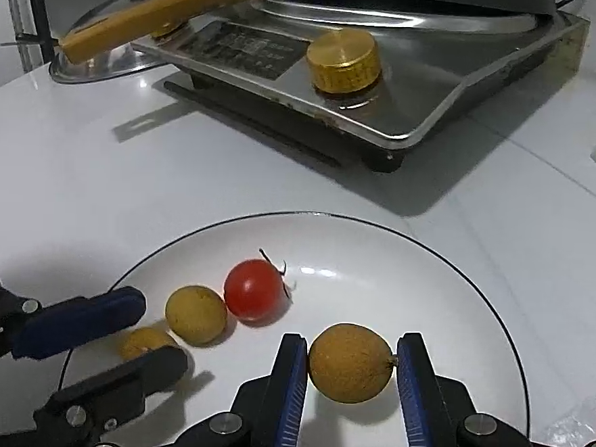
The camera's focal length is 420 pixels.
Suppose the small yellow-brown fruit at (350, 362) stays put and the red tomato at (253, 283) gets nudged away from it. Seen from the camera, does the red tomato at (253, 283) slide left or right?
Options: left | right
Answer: left
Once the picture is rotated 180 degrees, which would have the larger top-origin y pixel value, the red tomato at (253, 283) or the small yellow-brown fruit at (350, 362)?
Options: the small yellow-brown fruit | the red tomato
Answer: the red tomato
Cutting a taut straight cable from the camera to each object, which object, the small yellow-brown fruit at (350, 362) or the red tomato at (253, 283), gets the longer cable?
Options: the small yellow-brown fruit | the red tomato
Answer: the red tomato
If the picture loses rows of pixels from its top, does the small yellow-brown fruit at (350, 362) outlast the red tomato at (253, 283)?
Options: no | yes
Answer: yes
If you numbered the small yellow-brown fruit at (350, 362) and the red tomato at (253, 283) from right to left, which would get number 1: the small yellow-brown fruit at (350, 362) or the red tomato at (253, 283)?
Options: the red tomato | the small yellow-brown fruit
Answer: the small yellow-brown fruit
